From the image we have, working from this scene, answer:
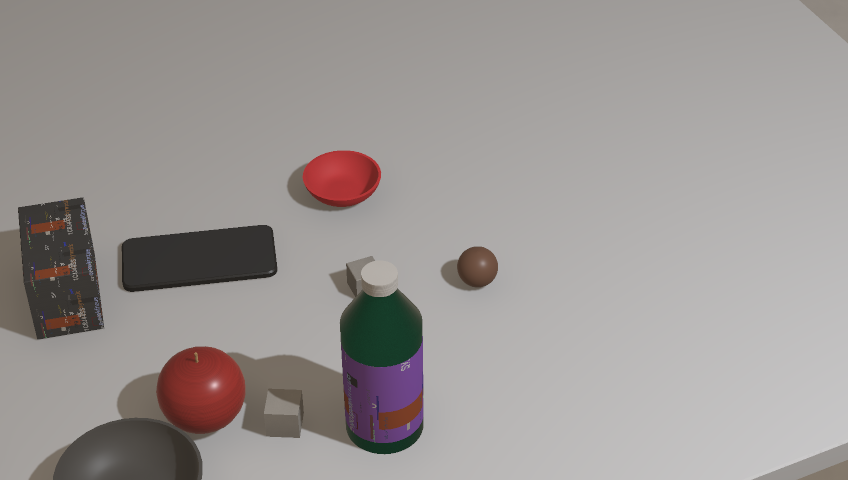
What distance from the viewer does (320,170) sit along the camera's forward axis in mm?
1685

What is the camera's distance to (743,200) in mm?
1665

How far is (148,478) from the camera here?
1392 mm

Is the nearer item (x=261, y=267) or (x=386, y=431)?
(x=386, y=431)

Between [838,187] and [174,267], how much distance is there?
2.254ft

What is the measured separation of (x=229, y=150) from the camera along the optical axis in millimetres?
1732

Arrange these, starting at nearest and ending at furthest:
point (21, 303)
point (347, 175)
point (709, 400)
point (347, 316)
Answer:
1. point (347, 316)
2. point (709, 400)
3. point (21, 303)
4. point (347, 175)

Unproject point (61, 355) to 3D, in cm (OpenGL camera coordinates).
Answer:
(-33.8, -10.8, -150.7)

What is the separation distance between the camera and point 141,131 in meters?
1.757

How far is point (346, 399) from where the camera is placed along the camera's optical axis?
55.05 inches

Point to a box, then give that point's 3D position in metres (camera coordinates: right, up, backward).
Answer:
(60, 268), at (-0.334, -0.026, -1.485)

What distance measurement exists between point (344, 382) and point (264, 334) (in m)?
0.164

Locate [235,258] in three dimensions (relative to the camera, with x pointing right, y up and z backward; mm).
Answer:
(-186, -18, -1592)

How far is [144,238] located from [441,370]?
344 millimetres

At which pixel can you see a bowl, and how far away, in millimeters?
(342, 178), 1689 millimeters

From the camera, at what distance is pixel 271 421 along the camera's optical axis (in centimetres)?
141.7

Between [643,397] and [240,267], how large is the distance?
0.414 metres

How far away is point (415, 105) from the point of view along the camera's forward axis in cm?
178.8
